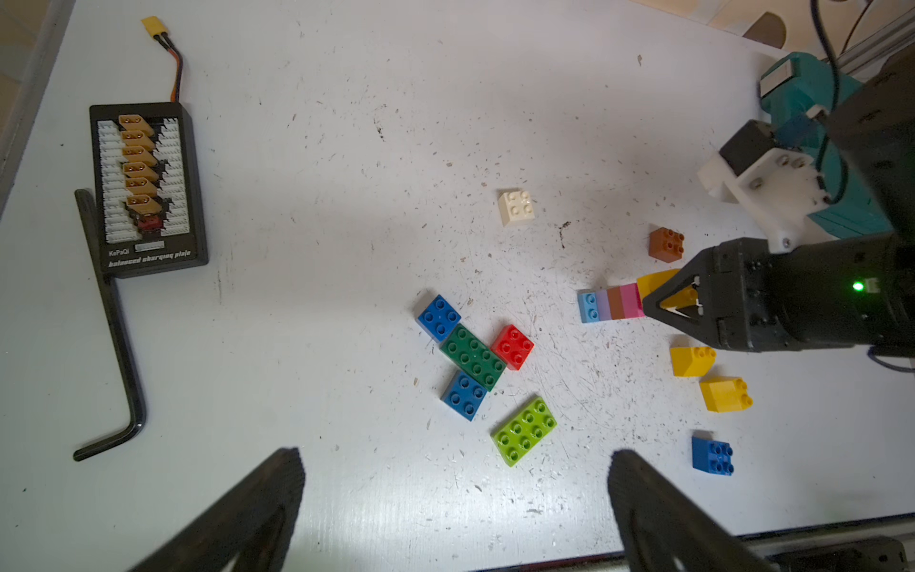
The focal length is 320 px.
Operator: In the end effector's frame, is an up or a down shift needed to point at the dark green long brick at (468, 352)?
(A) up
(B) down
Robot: B
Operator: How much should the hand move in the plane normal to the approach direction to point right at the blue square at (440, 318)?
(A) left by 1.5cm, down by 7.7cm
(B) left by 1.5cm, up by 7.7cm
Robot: A
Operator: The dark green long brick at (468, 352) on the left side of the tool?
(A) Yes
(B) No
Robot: B
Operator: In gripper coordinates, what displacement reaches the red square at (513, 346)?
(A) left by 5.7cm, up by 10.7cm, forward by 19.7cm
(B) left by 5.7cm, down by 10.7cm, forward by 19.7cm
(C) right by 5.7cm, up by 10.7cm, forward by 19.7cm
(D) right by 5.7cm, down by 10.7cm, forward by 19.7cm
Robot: D
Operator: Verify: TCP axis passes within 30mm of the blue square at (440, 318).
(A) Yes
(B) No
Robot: B
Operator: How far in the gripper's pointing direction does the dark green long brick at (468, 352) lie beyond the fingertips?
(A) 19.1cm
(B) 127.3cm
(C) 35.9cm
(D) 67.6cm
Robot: A
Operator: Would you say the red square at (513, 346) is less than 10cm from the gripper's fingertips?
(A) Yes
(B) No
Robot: B
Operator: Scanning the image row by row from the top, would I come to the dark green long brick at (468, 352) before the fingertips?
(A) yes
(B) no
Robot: A
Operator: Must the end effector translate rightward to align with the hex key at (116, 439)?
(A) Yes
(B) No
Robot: B
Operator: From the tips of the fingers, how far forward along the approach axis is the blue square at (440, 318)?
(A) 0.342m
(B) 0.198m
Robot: B
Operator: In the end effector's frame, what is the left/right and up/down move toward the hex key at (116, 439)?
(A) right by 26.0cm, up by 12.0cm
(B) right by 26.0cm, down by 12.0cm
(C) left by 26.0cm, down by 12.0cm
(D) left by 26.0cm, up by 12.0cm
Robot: C
